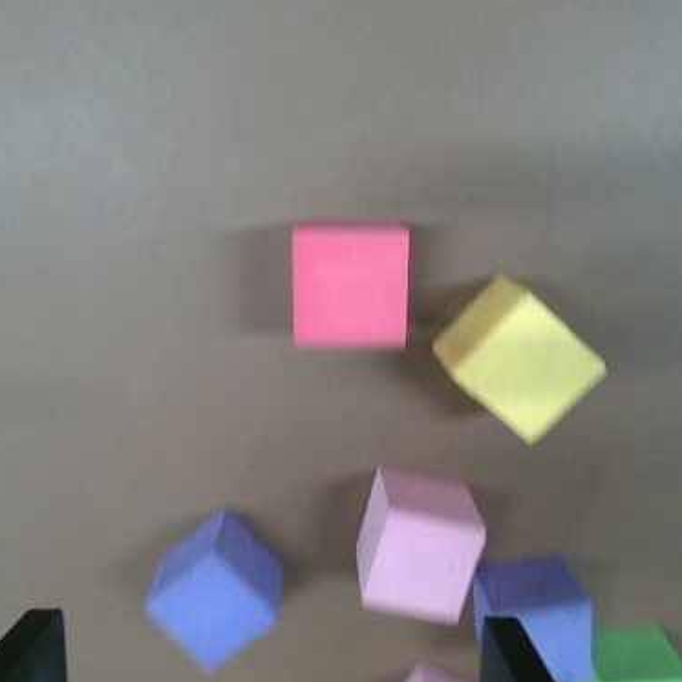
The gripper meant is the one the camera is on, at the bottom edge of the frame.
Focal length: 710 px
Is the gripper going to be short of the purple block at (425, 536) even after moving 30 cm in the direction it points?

No.

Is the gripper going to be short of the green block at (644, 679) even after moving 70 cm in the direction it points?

No.

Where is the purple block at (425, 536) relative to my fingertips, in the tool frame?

It's 7.2 cm right, 4.8 cm down and 24.6 cm forward.

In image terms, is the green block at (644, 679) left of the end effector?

No.

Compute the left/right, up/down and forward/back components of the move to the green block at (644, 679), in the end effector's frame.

In the end effector's own frame, reaching the green block at (644, 679) takes a move of 22.3 cm right, 15.6 cm down and 28.3 cm forward.

